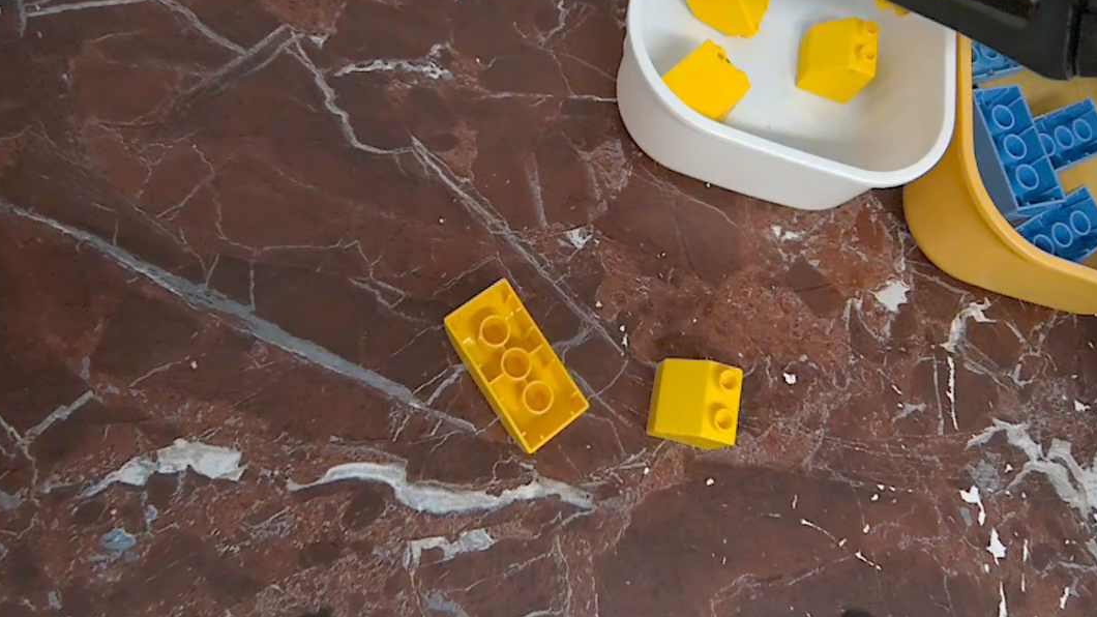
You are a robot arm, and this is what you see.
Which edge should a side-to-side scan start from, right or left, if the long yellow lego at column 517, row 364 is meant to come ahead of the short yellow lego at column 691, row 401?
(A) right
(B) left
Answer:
B
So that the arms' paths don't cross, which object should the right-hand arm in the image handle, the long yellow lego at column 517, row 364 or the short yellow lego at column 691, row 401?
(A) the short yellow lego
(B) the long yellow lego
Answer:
A
